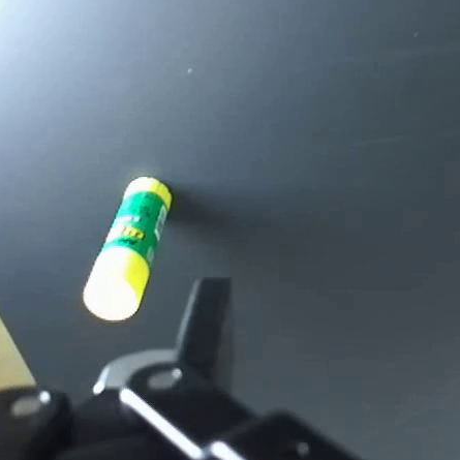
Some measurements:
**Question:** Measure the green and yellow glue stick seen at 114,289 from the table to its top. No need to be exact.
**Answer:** 115 millimetres

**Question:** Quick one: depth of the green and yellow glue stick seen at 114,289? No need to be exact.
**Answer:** 417 millimetres

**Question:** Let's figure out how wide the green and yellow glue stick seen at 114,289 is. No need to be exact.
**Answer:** 29 millimetres

